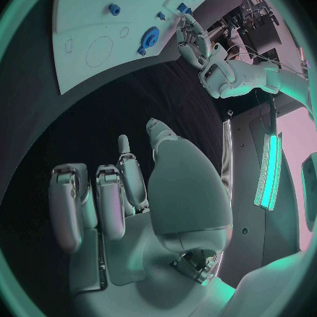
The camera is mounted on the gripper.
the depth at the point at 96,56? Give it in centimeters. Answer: 13.5 centimeters
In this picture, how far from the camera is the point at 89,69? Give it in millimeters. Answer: 146 millimeters
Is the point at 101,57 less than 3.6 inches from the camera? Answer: no
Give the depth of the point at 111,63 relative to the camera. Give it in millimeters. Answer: 193 millimeters
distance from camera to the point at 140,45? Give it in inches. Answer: 8.6 inches
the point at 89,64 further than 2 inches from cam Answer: yes
